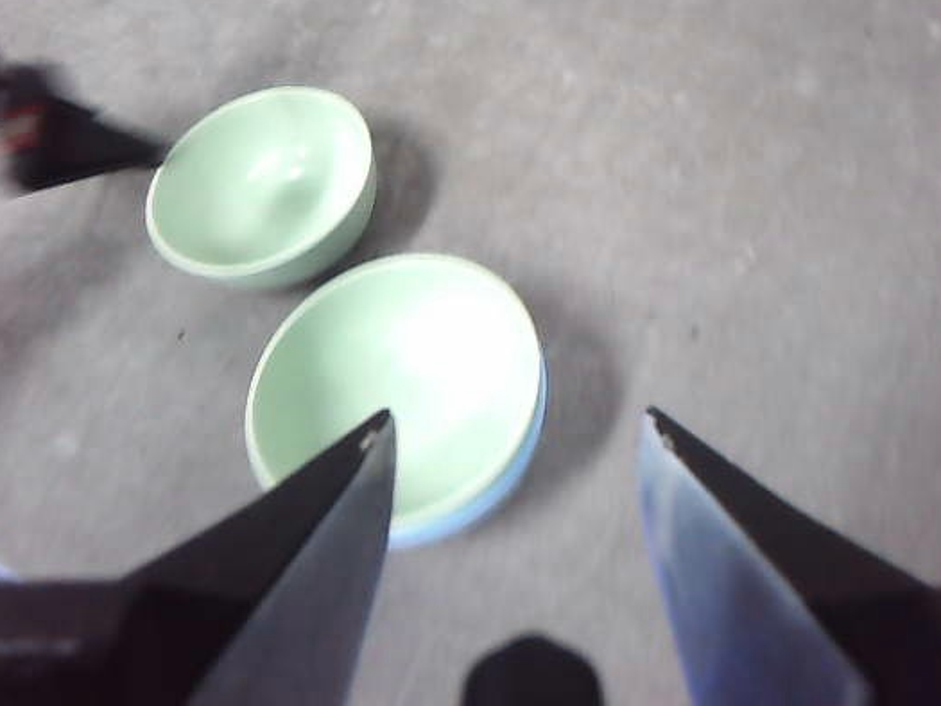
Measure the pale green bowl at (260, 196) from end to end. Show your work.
Real span ~ 13.5 cm
Opposite edges: (151, 186), (373, 186)
Apparent span = 373 - 151 = 222 px
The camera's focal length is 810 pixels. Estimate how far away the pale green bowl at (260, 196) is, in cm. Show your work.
Depth = focal length * real span / apparent span = 810 * 13.5 / 222 = 49.3 cm
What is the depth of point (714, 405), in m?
0.399
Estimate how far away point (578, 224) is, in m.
0.473
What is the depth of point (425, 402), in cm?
41.4
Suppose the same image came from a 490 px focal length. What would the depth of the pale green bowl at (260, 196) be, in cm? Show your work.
Depth = focal length * real span / apparent span = 490 * 13.5 / 222 = 29.8 cm
